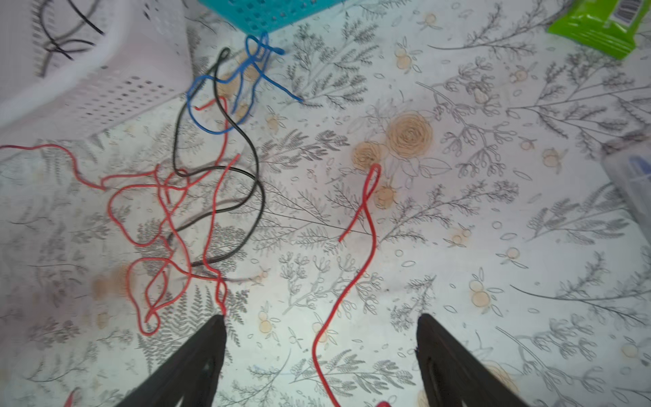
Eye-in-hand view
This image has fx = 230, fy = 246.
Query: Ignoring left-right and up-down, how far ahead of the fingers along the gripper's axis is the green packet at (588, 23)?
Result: approximately 147 millimetres
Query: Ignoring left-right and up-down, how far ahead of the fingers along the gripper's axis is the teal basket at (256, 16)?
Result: approximately 207 millimetres
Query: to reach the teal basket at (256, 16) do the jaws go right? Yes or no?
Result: no
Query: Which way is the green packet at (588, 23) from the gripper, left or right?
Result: right
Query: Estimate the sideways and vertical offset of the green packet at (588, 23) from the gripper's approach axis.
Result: right 199 millimetres, then up 122 millimetres
